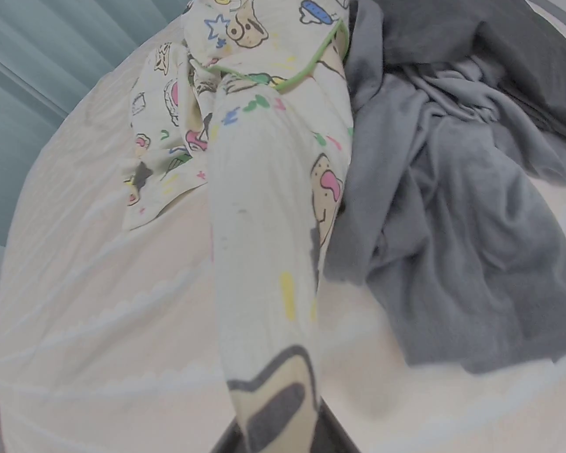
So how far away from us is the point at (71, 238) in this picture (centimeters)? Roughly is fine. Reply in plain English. Approximately 26 centimetres.
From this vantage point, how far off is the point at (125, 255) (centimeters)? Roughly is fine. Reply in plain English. About 20 centimetres from the camera.
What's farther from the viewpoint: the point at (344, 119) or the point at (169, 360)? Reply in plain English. The point at (169, 360) is further away.
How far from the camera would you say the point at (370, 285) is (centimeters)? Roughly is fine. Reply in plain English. The depth is 12 centimetres.
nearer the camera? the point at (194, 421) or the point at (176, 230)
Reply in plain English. That would be the point at (194, 421).
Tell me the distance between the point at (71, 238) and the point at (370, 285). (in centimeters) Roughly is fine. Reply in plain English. Looks like 40 centimetres.
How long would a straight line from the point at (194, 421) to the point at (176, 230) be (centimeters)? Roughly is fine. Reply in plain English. The distance is about 15 centimetres.
